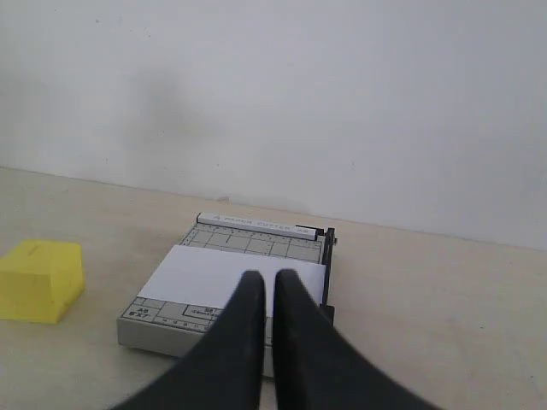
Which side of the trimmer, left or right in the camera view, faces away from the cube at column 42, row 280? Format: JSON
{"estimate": "right"}
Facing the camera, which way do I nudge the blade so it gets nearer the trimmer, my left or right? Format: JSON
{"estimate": "right"}
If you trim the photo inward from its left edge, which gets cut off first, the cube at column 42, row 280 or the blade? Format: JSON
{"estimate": "the cube"}
